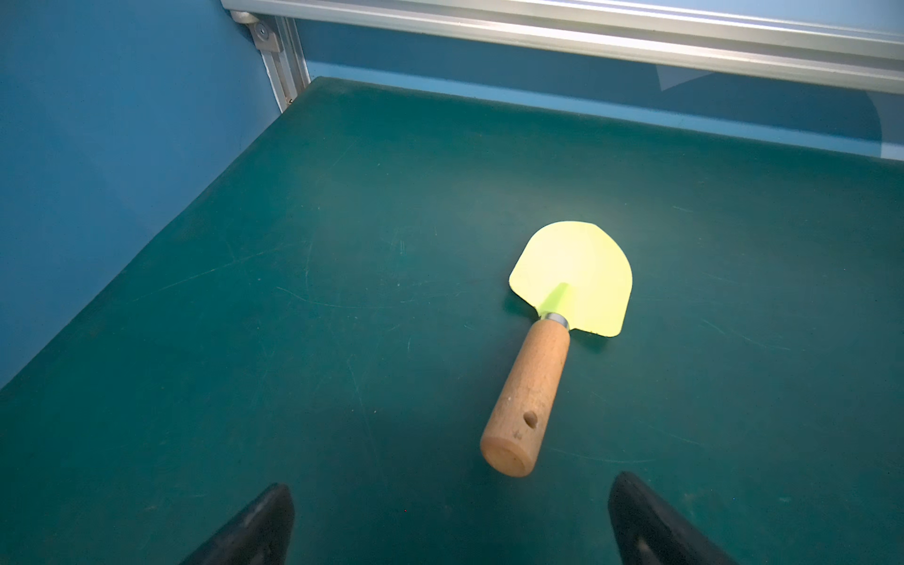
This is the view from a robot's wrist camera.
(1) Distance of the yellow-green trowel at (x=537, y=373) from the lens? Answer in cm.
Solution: About 15.0 cm.
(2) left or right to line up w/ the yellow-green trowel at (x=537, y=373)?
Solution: Right.
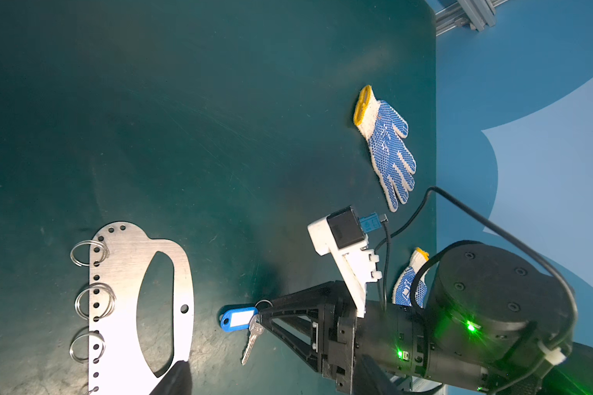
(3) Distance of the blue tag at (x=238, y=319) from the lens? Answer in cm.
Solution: About 27.8 cm.
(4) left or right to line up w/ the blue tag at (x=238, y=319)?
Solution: Left.
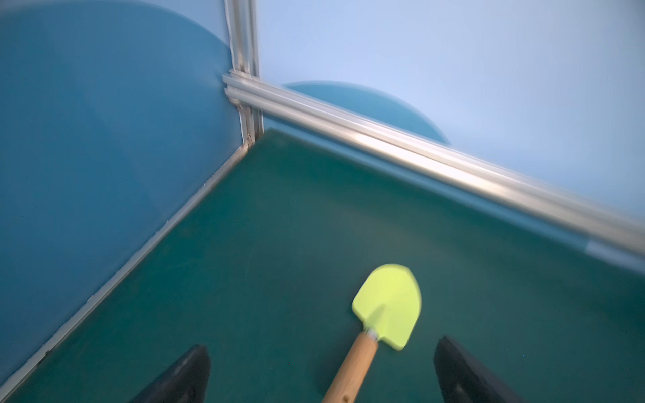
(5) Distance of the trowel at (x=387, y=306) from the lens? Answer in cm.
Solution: About 27.9 cm.
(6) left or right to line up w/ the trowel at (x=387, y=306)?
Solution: Right.
